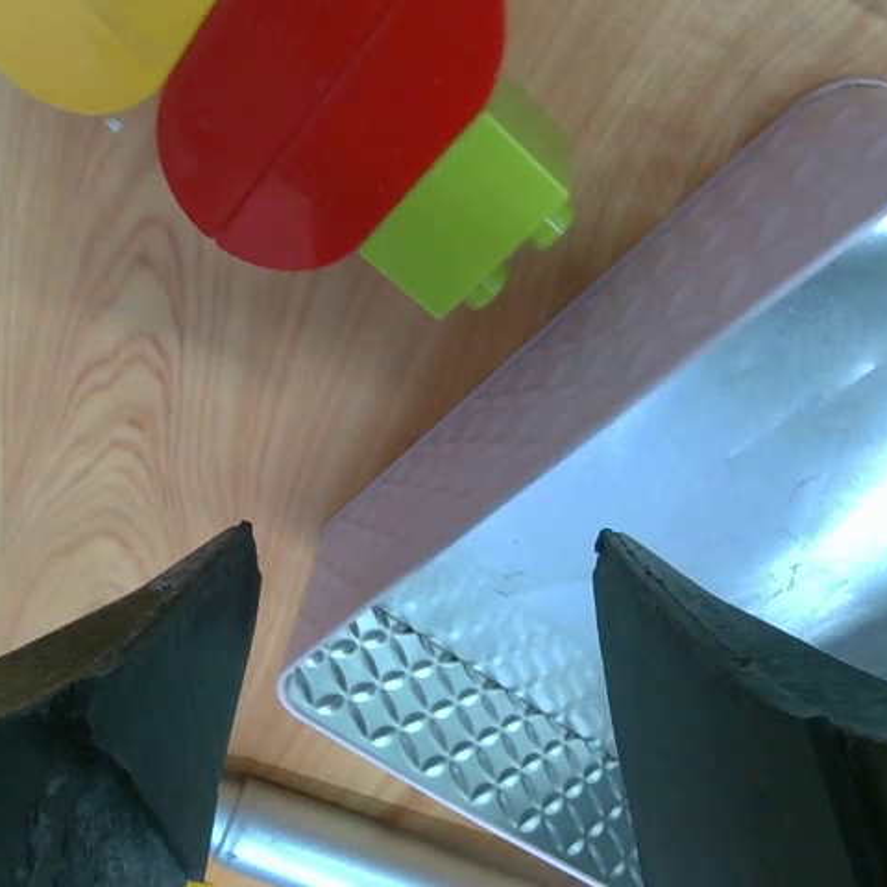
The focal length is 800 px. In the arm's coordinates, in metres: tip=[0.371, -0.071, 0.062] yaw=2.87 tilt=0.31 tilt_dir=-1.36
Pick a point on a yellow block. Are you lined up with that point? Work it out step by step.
Yellow block: at (84, 50)
Going straight down, the gripper lands at: (433, 513)
Offset right in the picture ≈ -0.055 m
Offset up in the picture ≈ 0.080 m
Picture right, in the arm's axes = (cos(yaw), sin(yaw)) = (cos(2.87), sin(2.87)) = (-0.963, 0.268)
Picture up, in the arm's axes = (-sin(yaw), cos(yaw)) = (-0.268, -0.963)
Move = offset right * picture right + offset up * picture up = -0.055 * (-0.963, 0.268) + 0.080 * (-0.268, -0.963) = (0.032, -0.092) m
Target = tip + move = (0.371, -0.071) + (0.032, -0.092) = (0.403, -0.163) m
Length of the move = sqrt(0.032^2 + (-0.092)^2) = 0.097 m
Lined up (within 0.02 m)? 0.097 >= 0.02, so no
